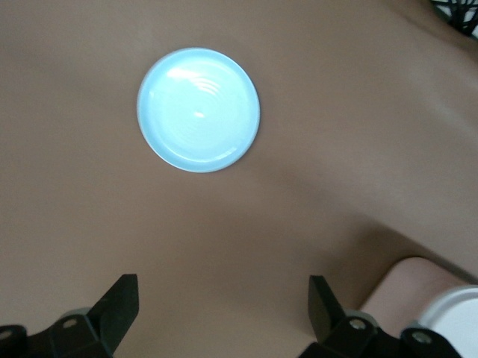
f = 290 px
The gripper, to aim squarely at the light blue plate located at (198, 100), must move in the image up.
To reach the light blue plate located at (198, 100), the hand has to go left.
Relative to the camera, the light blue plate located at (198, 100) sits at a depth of 0.45 m.
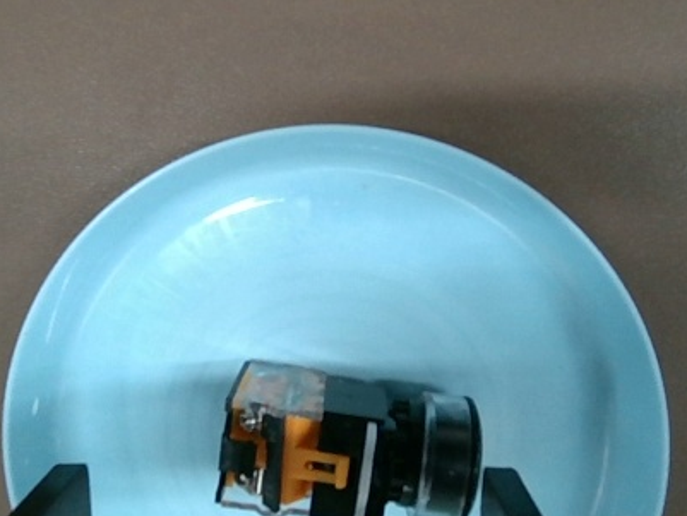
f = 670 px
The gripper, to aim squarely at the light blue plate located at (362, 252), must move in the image up.
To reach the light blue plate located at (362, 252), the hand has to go right.
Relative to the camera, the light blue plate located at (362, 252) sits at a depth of 0.19 m.
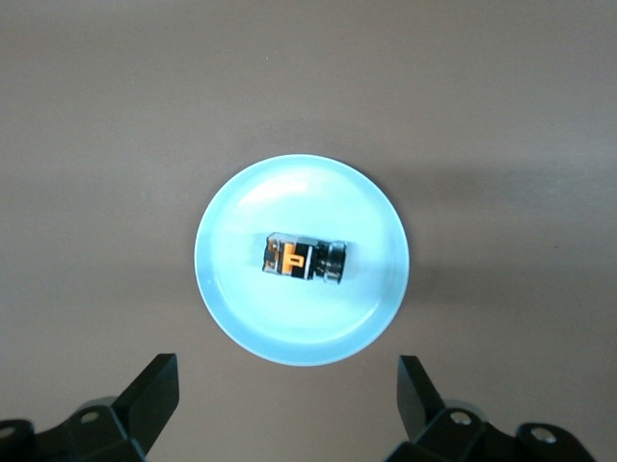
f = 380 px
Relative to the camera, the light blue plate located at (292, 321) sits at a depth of 0.34 m.
